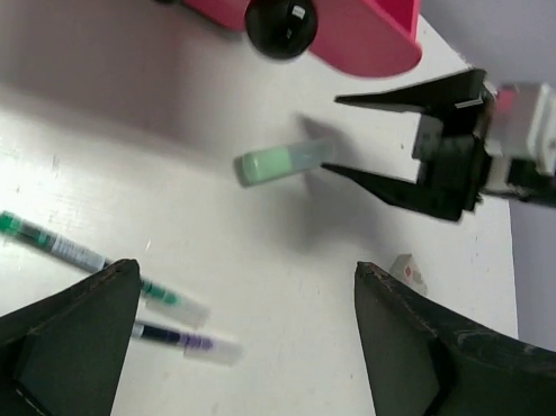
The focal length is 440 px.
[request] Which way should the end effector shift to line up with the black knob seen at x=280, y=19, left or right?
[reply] right
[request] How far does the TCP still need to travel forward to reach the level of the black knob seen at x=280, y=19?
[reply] 87 mm
